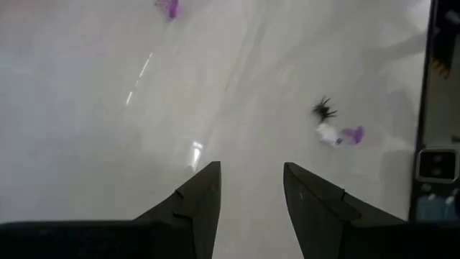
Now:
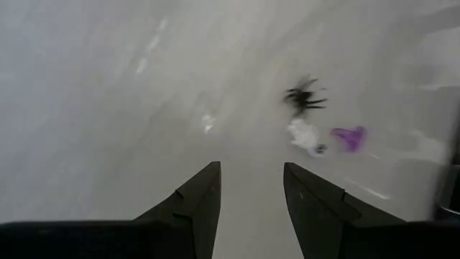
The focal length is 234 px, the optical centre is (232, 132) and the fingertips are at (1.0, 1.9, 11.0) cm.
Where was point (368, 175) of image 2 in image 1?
[368, 161]
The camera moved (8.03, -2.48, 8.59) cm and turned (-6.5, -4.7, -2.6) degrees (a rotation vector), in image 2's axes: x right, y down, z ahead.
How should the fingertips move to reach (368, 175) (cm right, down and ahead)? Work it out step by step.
Same point in image 1: (368, 161)
Lens distortion: small
Without the rotation = (368, 161) rotated by (6.5, 4.7, 2.6) degrees = (393, 142)
Shift in y = 142 - 175 = -33 px
Pixels from centre = 142 - 132 = 10 px
Depth = (focal length × move down - pixels from centre × move ahead) / shift = (234 × (-2.48) - 10 × 8.59) / (-33) = (-580.32 - 85.9) / (-33) = -666.22 / (-33) = 20.2 cm
Right of the camera ≈ 11.9 cm
Down from the camera ≈ 3.8 cm
From the fingertips = (right, down, depth) - fingertips = (11.9, 3.8, 20.2) - (1.0, 1.9, 11.0) = (10.9, 1.9, 9.2) cm
Between the fingers? no
